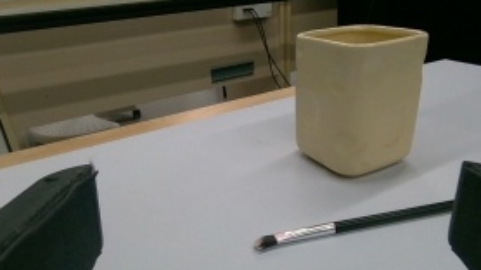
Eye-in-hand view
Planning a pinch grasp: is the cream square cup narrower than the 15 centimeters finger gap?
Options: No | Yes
Yes
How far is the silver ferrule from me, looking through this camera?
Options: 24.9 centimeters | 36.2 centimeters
24.9 centimeters
